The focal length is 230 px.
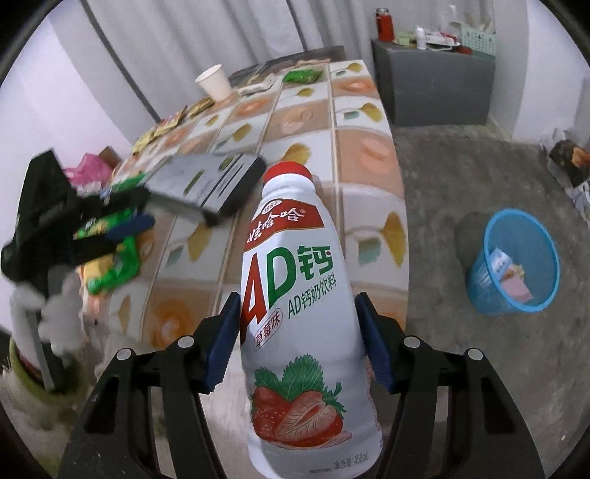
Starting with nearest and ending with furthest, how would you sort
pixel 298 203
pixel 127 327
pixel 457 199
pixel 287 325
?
pixel 287 325 < pixel 298 203 < pixel 127 327 < pixel 457 199

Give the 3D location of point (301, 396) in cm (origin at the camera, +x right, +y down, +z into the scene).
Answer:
(0.1, 5.4, 6.7)

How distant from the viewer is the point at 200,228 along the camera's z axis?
228 millimetres

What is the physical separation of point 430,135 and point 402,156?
22.9 centimetres

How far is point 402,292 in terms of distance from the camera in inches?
6.37

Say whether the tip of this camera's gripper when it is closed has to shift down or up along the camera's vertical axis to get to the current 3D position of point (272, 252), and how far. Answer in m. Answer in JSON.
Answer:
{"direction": "up", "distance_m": 0.032}

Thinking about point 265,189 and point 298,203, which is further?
point 265,189

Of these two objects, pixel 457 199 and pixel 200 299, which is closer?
pixel 200 299

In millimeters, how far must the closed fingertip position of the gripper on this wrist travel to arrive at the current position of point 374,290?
61

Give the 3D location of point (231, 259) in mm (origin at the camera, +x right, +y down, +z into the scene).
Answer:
(-59, 14, 192)

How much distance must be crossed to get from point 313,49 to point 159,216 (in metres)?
1.00

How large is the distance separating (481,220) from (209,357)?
85.1 cm

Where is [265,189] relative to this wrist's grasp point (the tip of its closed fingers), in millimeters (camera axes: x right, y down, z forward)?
(-24, -73, 22)

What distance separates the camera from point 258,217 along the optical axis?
0.12m

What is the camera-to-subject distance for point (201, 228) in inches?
8.96

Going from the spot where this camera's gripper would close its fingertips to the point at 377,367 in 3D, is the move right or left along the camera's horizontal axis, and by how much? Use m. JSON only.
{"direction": "right", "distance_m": 0.027}

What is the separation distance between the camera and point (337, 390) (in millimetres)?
71

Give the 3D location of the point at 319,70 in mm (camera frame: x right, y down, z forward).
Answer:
(42, -368, 384)

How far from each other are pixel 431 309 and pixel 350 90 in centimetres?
56.8

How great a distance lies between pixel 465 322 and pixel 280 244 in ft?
2.11

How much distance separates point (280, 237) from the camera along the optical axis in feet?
0.34

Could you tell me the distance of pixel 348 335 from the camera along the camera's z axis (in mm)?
85

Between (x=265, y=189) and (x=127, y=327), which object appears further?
(x=127, y=327)

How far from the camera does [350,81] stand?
1.066 feet

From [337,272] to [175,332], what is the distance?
0.526ft

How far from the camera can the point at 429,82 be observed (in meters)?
0.67

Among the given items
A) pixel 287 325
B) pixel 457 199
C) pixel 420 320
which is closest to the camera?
pixel 287 325
